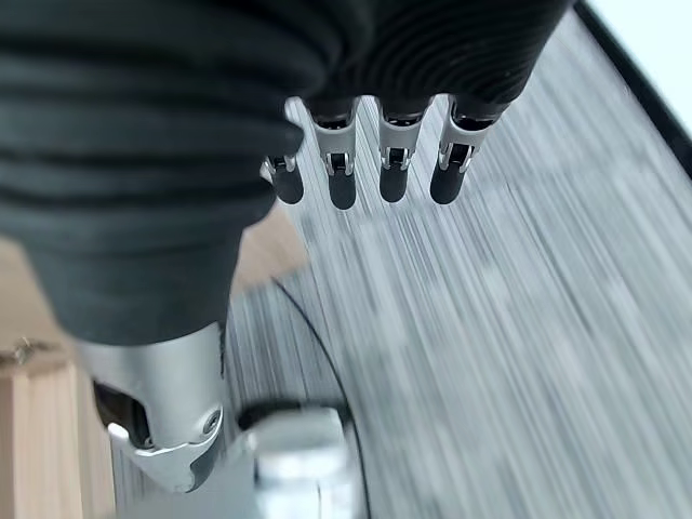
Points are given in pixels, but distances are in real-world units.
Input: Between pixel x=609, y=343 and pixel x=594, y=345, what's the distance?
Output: approx. 2.6 cm
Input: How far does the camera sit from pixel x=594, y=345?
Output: approx. 59.0 cm
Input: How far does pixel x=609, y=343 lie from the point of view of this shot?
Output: approx. 58.9 cm
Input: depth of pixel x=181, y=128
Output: approx. 4.4 cm
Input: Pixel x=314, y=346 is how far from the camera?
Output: approx. 62.2 cm
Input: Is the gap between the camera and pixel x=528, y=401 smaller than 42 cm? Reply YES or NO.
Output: NO
